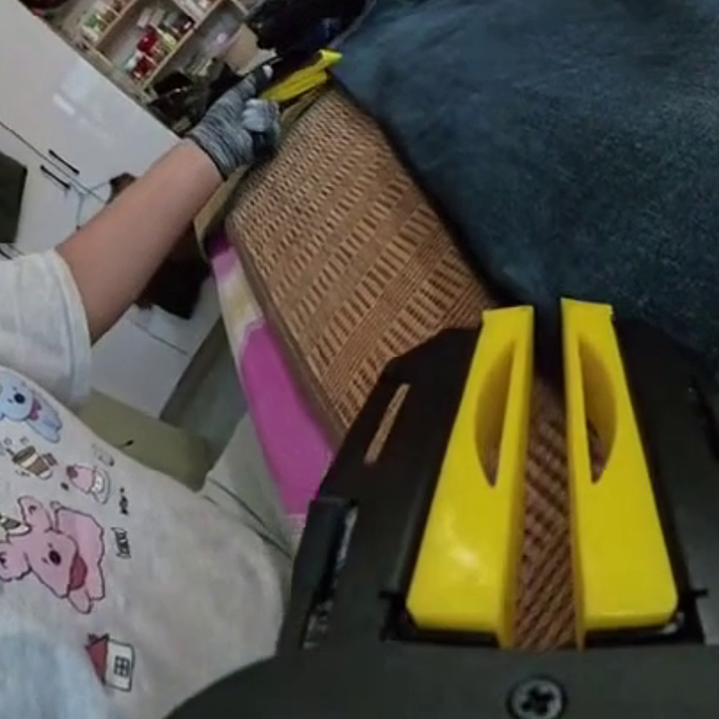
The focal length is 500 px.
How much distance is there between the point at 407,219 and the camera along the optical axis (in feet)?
1.09

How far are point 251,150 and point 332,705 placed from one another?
2.166ft

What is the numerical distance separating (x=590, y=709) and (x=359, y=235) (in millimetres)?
357

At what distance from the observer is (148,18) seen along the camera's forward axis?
2.67 meters

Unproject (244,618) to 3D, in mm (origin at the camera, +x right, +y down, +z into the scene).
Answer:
(-109, 212, 405)

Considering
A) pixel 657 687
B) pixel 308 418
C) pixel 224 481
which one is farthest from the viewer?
pixel 224 481

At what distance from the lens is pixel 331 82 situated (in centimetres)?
65.5

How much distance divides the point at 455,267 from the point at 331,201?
20.9 cm

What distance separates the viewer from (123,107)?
2318mm

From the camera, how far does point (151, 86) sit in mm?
2766

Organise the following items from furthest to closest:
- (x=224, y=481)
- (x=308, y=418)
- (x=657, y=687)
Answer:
1. (x=224, y=481)
2. (x=308, y=418)
3. (x=657, y=687)

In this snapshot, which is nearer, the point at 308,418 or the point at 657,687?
the point at 657,687

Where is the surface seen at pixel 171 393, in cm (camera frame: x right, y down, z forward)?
(-118.5, 21.6, 316.7)

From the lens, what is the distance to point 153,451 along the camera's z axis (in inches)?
90.06

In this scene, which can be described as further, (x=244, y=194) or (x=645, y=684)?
(x=244, y=194)

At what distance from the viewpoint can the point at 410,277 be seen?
0.30 m

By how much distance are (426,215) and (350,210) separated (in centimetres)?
10.5

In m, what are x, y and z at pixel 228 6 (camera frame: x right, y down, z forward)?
(-1.013, -2.129, 2.771)

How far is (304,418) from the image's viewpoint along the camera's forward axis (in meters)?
0.34

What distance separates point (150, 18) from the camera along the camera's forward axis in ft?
8.79

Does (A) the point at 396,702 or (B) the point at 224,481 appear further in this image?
(B) the point at 224,481

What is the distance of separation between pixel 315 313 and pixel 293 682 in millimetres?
323
